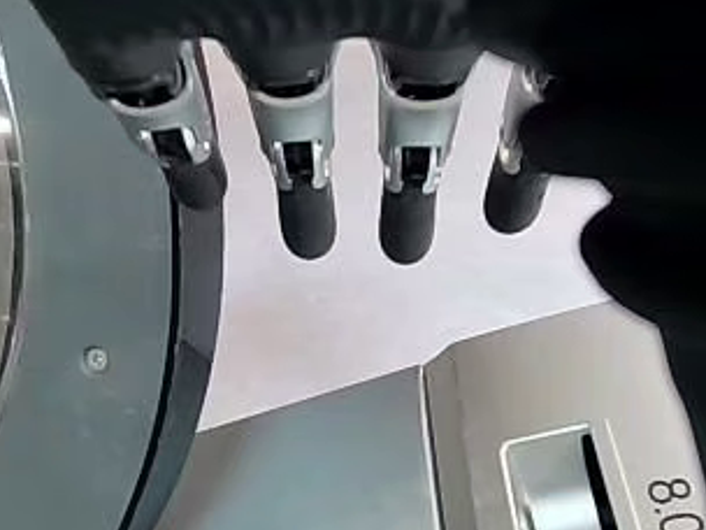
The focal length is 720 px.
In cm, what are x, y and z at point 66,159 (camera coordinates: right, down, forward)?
(-9.5, -3.4, 24.9)

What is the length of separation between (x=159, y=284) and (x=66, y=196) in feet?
0.147

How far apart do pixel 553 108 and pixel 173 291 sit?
185 mm

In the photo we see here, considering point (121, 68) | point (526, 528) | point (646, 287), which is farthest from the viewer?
point (526, 528)

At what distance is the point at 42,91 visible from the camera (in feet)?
0.816

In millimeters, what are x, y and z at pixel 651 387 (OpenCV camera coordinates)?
(108, 44, 256)

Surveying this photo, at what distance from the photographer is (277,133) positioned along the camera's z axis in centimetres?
16.8

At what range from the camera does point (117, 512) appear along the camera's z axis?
0.835 ft

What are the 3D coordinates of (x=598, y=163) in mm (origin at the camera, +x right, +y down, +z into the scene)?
(25, -10, 73)

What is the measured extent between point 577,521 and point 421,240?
0.396 ft

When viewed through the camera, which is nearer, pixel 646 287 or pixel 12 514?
pixel 646 287

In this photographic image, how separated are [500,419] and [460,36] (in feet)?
0.696

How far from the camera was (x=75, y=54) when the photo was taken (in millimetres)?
101

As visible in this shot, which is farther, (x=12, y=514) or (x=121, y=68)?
(x=12, y=514)

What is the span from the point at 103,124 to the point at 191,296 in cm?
6.1

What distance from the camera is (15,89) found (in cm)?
25.4

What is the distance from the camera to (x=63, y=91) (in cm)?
24.6

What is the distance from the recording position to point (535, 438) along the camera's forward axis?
0.261m

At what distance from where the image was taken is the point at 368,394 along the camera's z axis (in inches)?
11.82

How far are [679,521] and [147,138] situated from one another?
0.658ft

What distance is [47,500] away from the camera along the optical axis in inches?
10.42

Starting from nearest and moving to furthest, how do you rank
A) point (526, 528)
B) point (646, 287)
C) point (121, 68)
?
point (646, 287) → point (121, 68) → point (526, 528)
